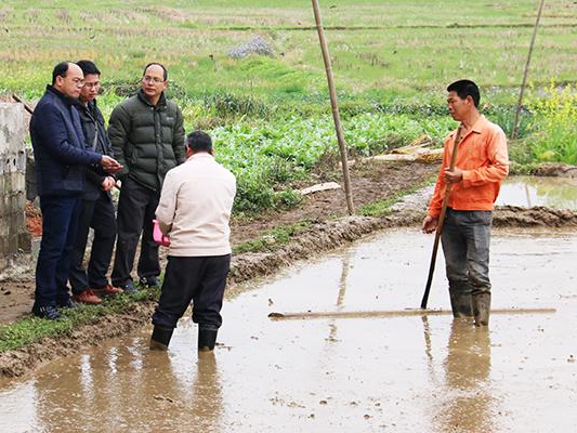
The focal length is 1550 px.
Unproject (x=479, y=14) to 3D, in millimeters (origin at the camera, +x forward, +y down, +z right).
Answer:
(79112, -10273, 9694)

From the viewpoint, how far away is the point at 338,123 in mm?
17562

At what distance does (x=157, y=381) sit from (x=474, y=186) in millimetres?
3334

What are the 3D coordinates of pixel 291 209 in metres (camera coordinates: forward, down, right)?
(19.02, -0.09, 0.04)

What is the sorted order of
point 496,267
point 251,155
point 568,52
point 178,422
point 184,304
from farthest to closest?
point 568,52 > point 251,155 > point 496,267 > point 184,304 > point 178,422

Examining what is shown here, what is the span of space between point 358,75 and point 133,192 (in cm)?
3624

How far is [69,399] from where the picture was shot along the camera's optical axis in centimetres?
948

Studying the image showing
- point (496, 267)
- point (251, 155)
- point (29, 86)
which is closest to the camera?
point (496, 267)

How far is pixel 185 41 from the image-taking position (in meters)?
60.2

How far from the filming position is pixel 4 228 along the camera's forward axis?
13.5 meters

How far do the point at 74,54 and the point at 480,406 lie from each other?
43112 millimetres

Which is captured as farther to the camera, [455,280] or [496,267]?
[496,267]

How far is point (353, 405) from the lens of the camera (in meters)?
9.50

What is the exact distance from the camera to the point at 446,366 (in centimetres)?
1084

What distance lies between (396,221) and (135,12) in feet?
203

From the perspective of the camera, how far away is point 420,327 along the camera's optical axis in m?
12.2

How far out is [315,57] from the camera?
53.6m

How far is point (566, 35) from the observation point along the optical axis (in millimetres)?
62279

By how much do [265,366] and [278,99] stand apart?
94.2 feet

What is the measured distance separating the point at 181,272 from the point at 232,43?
49.1 meters

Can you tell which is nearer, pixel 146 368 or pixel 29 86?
pixel 146 368

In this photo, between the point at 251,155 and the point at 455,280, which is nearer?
the point at 455,280

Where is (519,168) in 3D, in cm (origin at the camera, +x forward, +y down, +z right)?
(2366, -73, 351)
